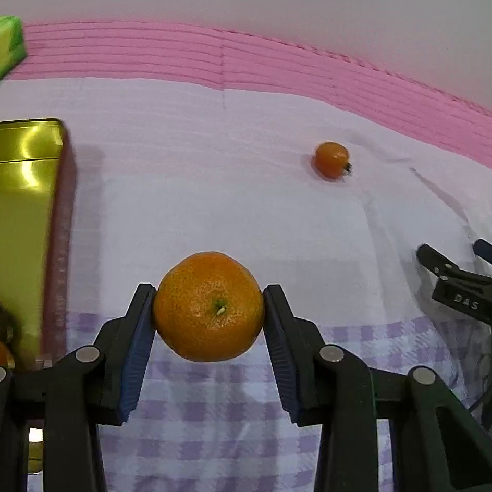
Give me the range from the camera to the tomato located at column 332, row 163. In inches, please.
Around 10.6in

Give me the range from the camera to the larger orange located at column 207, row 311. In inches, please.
Around 3.7in

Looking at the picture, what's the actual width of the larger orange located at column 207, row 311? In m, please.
Around 0.036m

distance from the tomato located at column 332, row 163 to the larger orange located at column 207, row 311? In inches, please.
Around 8.7in

